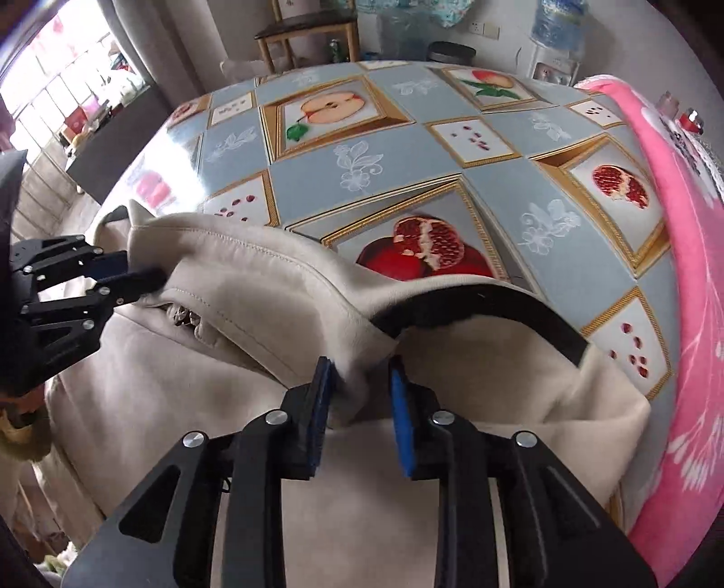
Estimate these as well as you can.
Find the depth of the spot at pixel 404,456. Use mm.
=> That's 72 millimetres.
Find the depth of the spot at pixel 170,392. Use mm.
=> That's 121 millimetres.
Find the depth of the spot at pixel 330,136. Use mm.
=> That's 217 millimetres.
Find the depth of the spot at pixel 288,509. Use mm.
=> That's 98 millimetres.
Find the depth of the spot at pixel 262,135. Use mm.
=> That's 232 millimetres.
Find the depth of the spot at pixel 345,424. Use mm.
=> That's 113 millimetres.
